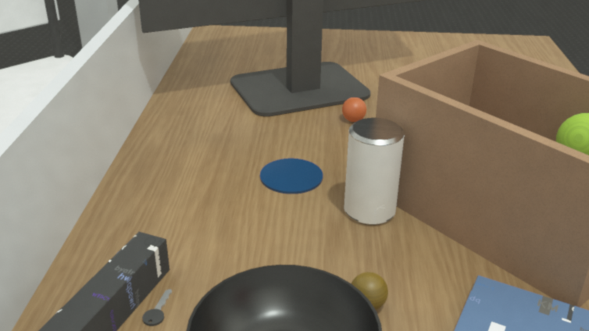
Prompt: Give me the range from the camera to the key at (156, 312). (Unit: cm) A rough figure will do.
Response: Approximately 66 centimetres.

Prompt: Which is further off, the coaster at (291, 176) or the point at (26, 149)?
Response: I think the coaster at (291, 176).

Prompt: please estimate depth for the ball at (372, 288)
(Unit: cm) A rough figure will do.
Response: I'd say 65 centimetres.

Prompt: I'm trying to tell which is farther from the camera, the point at (207, 23) or the point at (575, 186).
Response: The point at (207, 23) is farther.

Prompt: How far is the point at (377, 211) from me, looking through this camera? (Unit: cm) A rough figure will do.
Response: About 79 centimetres.

Prompt: Could you work out the distance between the key at (156, 312) and the ball at (372, 288)? (Unit: cm) A rough figure will do.
Response: It comes to 22 centimetres.

Prompt: Check whether the distance from the camera to the point at (154, 227) is below 200 centimetres.
Response: yes

Prompt: Tell me the distance from the viewpoint to the point at (294, 272). (Unit: cm) A rough figure will do.
Response: 66 centimetres or so.

